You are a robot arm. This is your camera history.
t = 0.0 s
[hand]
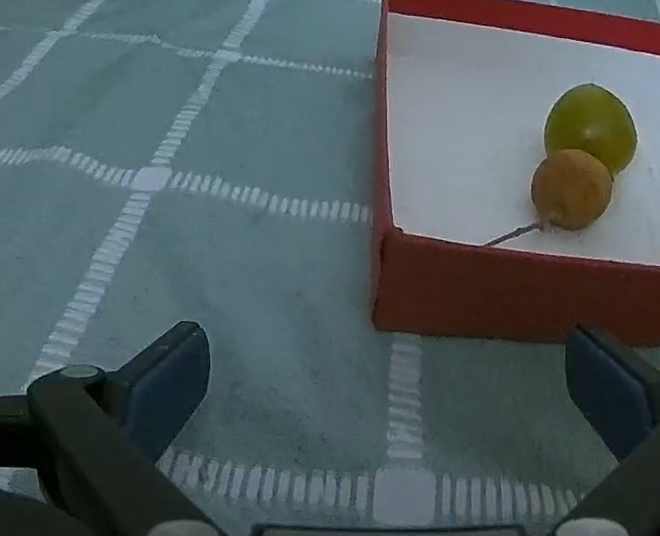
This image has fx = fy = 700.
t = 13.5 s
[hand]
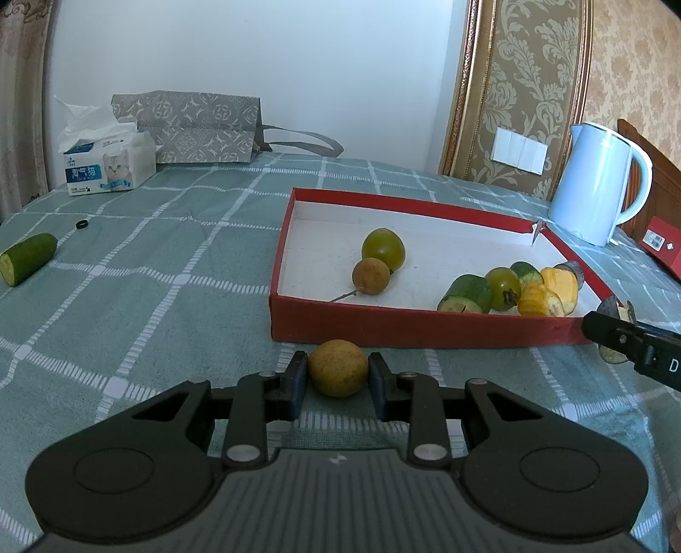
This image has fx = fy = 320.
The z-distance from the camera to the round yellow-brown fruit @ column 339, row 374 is 13.7 cm.
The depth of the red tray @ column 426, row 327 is 18.0 cm.
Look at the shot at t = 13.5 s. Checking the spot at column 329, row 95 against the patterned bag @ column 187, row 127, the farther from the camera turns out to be the spot at column 329, row 95.
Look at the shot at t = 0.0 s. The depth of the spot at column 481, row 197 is 23.7 cm.
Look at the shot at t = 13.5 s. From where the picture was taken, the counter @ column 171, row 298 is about 20.1 cm away.
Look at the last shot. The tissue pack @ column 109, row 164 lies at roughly 33.7 cm from the camera.
